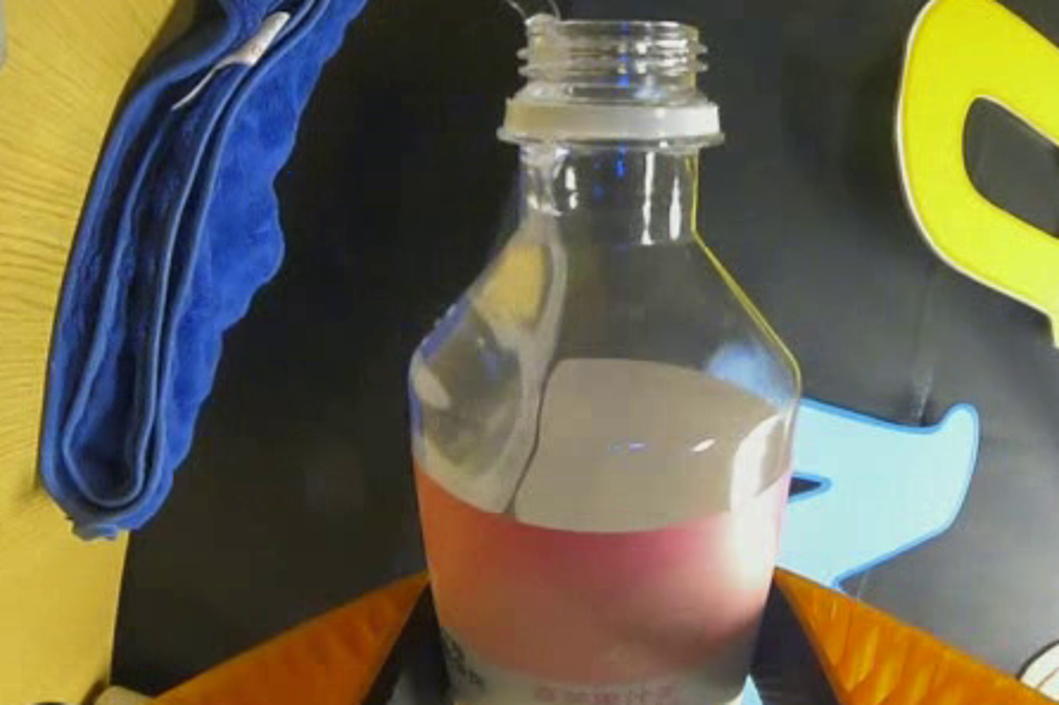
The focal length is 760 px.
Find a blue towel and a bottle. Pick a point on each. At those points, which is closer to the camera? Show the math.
Blue towel: at (174, 236), depth: about 26.6 cm
Bottle: at (606, 385), depth: about 9.3 cm
Depths: 9.3 < 26.6
Closer to the camera: bottle
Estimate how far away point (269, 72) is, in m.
0.316
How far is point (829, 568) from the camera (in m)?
0.559
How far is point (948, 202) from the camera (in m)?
0.636
